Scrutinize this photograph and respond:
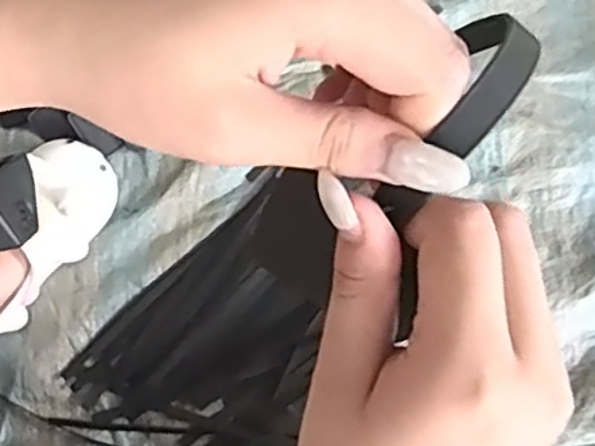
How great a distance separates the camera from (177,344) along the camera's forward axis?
735 millimetres

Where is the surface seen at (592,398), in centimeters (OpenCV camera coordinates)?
(28.3, 17.1, 80.4)

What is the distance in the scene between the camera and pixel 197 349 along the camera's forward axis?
2.405 feet

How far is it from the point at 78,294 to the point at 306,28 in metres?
0.63

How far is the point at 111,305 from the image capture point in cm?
75.5

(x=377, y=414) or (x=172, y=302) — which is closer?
(x=377, y=414)

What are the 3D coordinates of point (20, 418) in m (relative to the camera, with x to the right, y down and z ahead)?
(-0.272, 0.192, 0.711)

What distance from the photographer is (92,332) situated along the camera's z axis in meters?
0.74

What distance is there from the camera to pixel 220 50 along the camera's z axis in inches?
6.94

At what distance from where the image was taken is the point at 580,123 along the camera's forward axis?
0.89 meters

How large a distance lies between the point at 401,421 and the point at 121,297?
1.981 ft

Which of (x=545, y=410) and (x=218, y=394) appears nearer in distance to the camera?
(x=545, y=410)

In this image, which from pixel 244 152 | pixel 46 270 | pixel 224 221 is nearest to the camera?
pixel 244 152

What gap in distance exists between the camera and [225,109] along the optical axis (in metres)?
0.18

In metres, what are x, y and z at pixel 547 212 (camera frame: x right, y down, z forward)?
(0.261, -0.013, 0.863)

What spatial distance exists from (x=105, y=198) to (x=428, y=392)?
23.51 inches

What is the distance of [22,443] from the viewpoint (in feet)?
2.31

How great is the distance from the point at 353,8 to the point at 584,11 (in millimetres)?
843

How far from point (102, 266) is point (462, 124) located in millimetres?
625

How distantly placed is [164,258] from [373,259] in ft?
1.96

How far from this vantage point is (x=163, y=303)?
755mm

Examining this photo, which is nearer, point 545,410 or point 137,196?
point 545,410

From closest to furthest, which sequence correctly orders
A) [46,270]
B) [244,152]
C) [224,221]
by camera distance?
[244,152] < [46,270] < [224,221]
